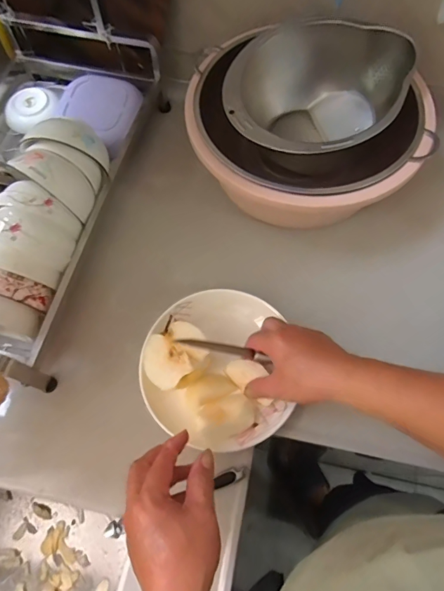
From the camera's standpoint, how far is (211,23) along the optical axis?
2.171 ft

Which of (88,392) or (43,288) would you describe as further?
(88,392)

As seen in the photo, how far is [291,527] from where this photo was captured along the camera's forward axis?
46.68 inches

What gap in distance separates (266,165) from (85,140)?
266mm

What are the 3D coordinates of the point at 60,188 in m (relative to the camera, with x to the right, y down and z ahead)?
(-0.207, -0.137, 0.517)

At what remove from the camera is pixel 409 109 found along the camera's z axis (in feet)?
1.84

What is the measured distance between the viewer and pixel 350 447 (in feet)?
1.67

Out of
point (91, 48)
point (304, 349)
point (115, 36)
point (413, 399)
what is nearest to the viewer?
point (413, 399)

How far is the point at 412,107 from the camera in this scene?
55.9 cm

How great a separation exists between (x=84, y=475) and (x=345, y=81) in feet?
2.26

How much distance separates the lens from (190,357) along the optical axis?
1.621 feet

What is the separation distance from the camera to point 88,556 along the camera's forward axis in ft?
2.21

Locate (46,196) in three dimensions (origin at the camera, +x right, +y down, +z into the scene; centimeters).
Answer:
(-22.2, -12.5, 51.1)

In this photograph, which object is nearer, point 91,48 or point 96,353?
point 96,353

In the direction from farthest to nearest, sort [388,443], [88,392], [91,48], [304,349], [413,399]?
[91,48], [88,392], [388,443], [304,349], [413,399]

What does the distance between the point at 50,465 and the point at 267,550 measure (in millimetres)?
909

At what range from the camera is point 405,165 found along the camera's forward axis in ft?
1.67

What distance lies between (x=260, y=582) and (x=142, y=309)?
95.4cm

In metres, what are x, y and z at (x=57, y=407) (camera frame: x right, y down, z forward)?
(-0.221, 0.150, 0.542)

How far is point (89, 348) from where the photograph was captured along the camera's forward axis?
0.61 meters

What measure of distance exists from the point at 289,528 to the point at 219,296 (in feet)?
3.12

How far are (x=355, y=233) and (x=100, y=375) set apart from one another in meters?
0.49
